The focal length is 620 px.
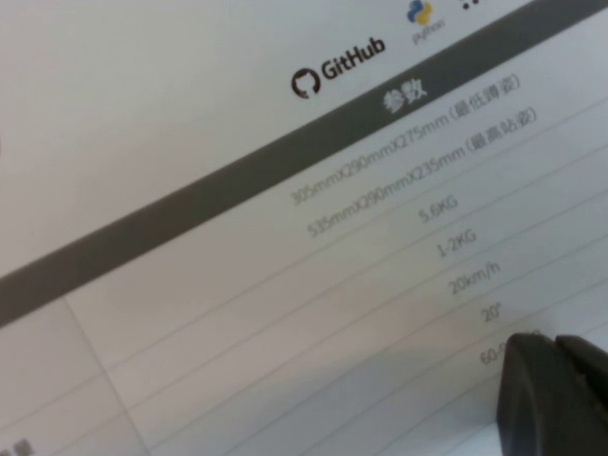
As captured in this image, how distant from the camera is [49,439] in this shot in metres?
0.106

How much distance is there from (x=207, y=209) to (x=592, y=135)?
72 mm

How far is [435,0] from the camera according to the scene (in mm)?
114

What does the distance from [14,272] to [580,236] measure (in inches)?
3.97

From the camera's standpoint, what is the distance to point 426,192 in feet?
0.371

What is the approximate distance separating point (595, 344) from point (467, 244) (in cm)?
3.1

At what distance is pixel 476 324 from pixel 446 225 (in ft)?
0.062

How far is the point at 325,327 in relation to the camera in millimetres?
111

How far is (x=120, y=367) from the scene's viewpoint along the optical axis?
10.7cm

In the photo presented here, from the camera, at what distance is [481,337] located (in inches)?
4.50

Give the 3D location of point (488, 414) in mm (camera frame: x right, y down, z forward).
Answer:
(34, 34, 114)

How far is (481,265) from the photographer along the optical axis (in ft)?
0.375

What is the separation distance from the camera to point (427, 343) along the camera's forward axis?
113mm

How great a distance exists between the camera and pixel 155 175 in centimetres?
10.8

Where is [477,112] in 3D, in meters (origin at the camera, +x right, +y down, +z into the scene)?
(0.032, -0.021, 0.114)

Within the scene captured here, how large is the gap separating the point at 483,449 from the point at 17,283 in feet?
0.286

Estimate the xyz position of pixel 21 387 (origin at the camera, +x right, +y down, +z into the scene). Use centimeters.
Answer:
(-4.8, 2.7, 10.5)

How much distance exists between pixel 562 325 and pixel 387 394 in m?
0.035
